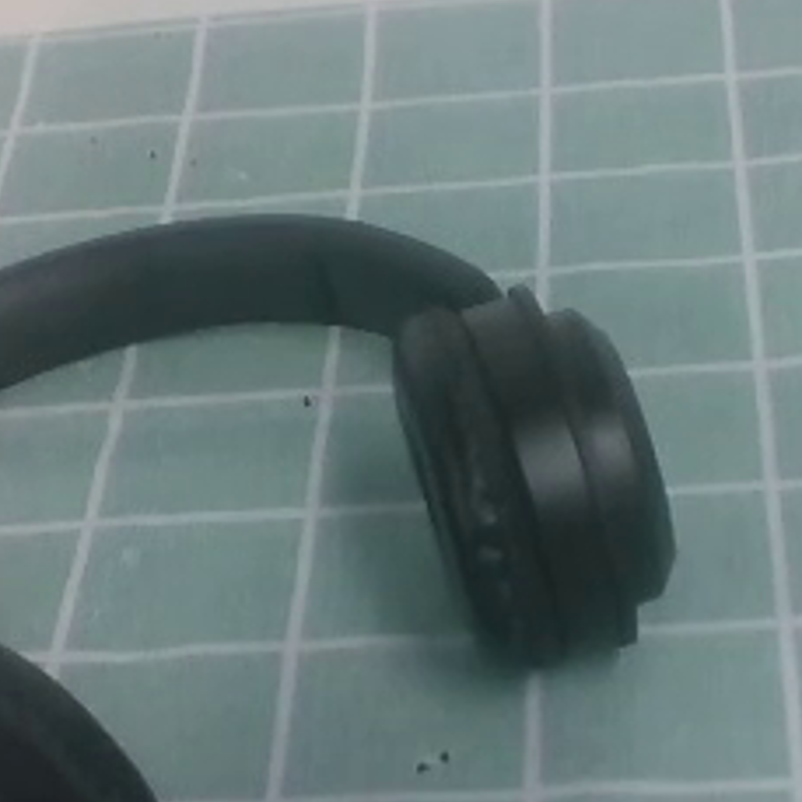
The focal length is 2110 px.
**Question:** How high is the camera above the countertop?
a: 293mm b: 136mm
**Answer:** a

